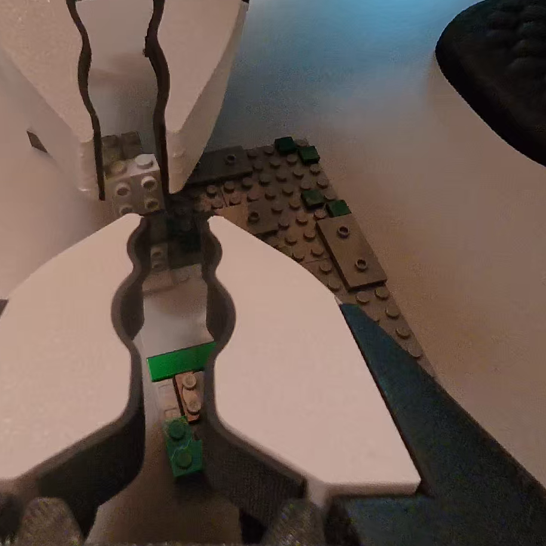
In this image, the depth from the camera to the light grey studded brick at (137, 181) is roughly 13.7 cm.
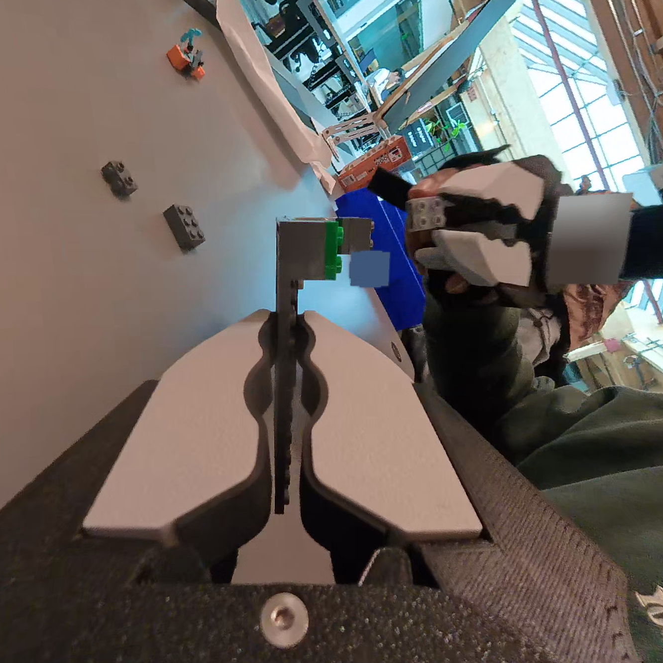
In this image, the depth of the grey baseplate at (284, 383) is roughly 12.3 cm.
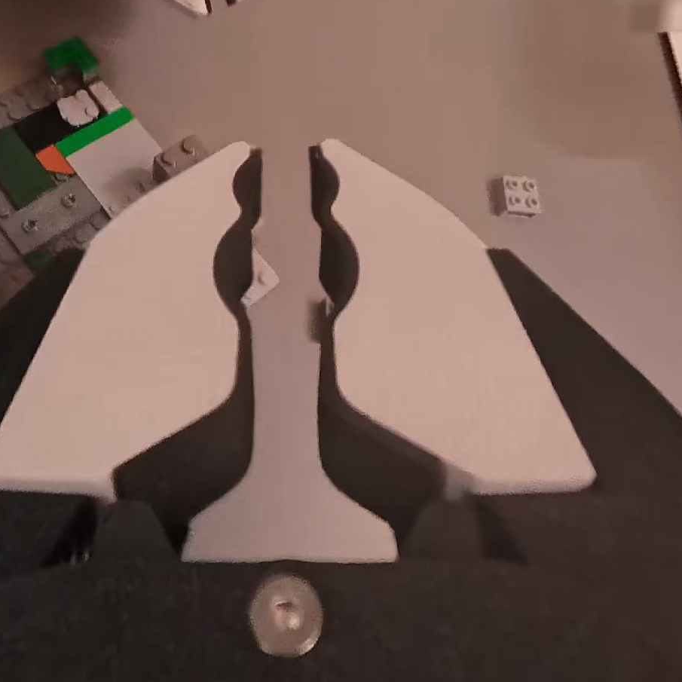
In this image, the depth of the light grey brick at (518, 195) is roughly 27.6 cm.
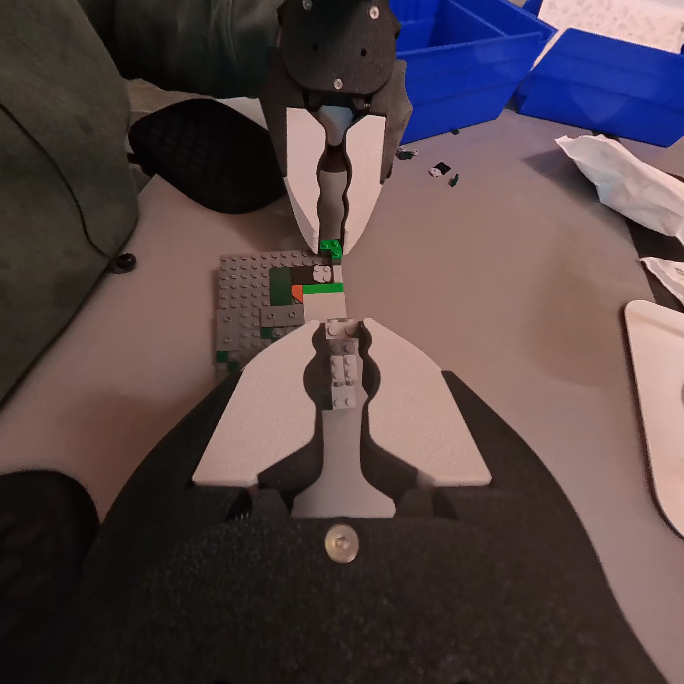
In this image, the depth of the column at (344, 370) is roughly 15.5 cm.
